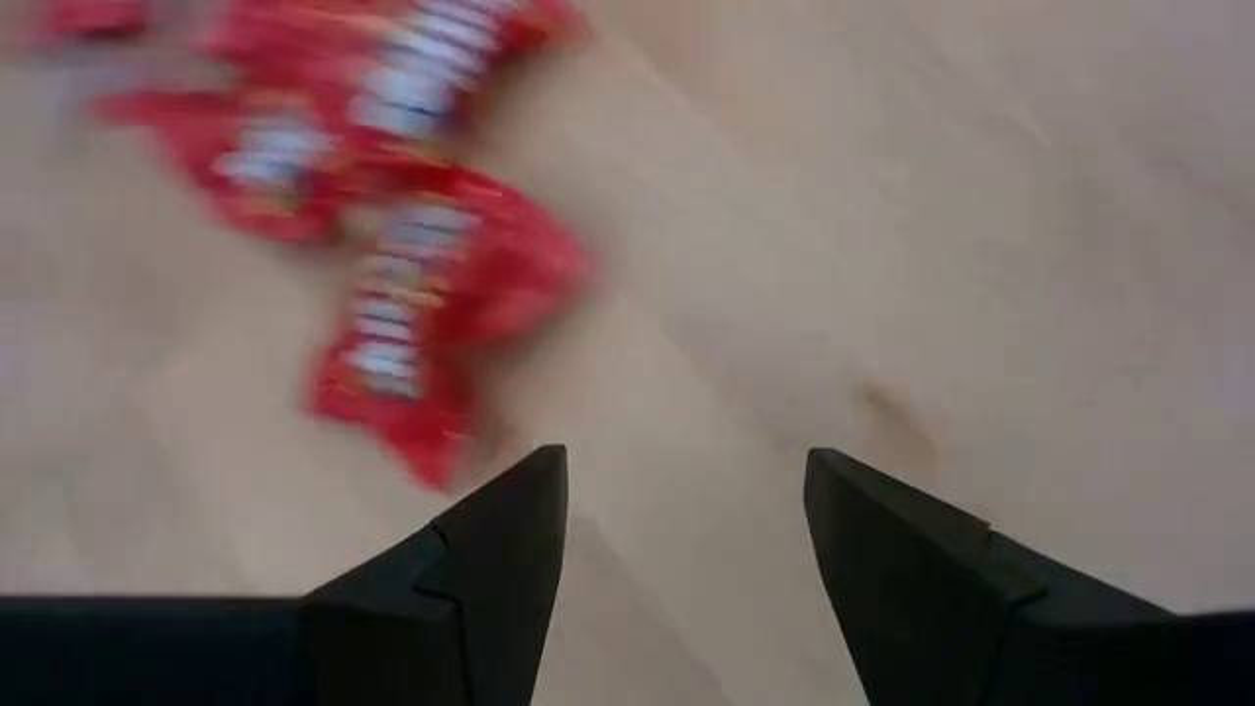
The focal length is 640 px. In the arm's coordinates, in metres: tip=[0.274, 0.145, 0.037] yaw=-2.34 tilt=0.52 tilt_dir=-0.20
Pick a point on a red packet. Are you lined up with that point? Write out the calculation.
Red packet: pixel (424, 295)
Where the gripper would land: (733, 447)
Offset right in the picture ≈ -0.070 m
Offset up in the picture ≈ 0.035 m
Picture right, in the arm's axes = (cos(yaw), sin(yaw)) = (cos(-2.34), sin(-2.34)) = (-0.696, -0.718)
Picture up, in the arm's axes = (-sin(yaw), cos(yaw)) = (0.718, -0.696)
Move = offset right · picture right + offset up · picture up = -0.070 · (-0.696, -0.718) + 0.035 · (0.718, -0.696) = (0.074, 0.026) m
New position = tip + move = (0.274, 0.145) + (0.074, 0.026) = (0.348, 0.171) m
Length of the move = √(0.074² + 0.026²) = 0.078 m
Lined up (within 0.02 m)? 0.078 ≥ 0.02, so no
